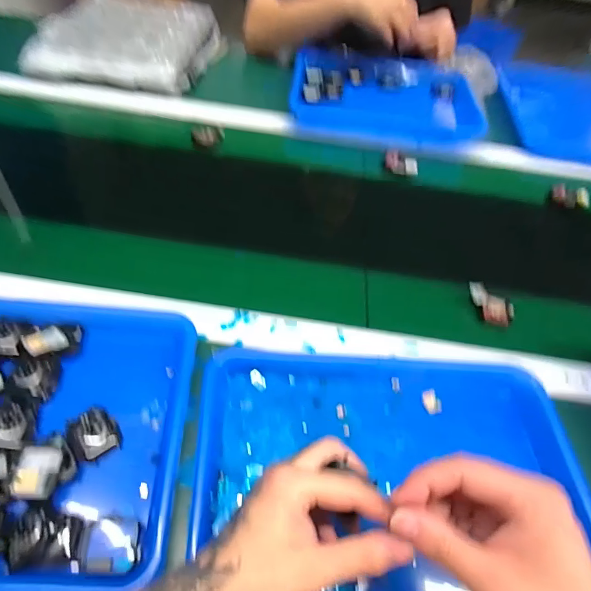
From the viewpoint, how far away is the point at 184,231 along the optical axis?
3.464ft

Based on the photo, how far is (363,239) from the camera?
1144 millimetres

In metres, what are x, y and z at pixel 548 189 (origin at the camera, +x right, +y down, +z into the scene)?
(0.389, -0.161, 0.678)

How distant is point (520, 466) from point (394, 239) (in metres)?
0.809

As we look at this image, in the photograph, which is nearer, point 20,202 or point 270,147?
point 270,147

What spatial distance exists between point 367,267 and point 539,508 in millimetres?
977

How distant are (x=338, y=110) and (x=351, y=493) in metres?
0.663

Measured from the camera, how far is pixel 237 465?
0.340m

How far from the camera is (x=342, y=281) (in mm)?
1094

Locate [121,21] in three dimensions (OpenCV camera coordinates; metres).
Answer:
(-0.322, -0.503, 0.760)

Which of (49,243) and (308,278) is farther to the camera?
(308,278)

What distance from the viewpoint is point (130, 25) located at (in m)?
0.755

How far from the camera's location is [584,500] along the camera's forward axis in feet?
1.156

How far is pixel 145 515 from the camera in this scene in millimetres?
308

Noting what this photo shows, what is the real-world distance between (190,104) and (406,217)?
62.2 centimetres

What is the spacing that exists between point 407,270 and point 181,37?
0.762 m

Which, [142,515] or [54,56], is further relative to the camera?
[54,56]

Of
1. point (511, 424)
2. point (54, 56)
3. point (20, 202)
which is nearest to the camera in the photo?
point (511, 424)

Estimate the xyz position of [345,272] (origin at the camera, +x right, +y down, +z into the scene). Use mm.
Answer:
(128, -57, 1088)

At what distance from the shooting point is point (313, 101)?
74.1 cm

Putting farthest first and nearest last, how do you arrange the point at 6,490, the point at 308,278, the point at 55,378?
the point at 308,278
the point at 55,378
the point at 6,490

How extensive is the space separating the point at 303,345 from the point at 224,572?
9.77 inches

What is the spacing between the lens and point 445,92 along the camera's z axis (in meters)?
0.807
